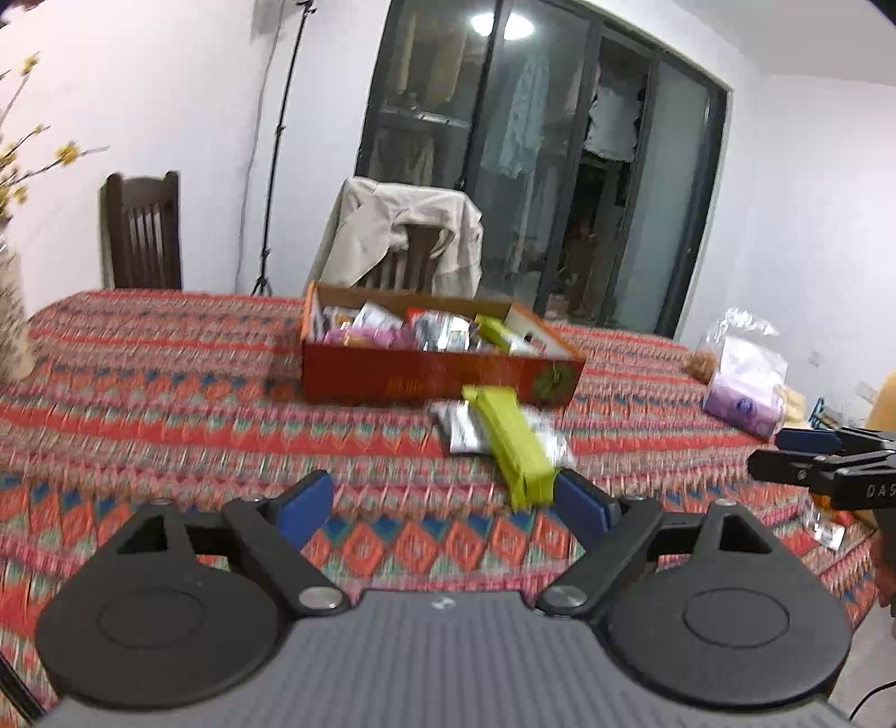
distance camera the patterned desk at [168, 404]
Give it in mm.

342 millimeters

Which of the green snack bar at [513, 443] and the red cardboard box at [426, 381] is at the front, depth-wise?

the green snack bar

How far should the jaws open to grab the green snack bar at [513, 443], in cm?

4.4 centimeters

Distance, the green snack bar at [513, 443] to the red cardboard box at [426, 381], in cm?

12.2 centimeters

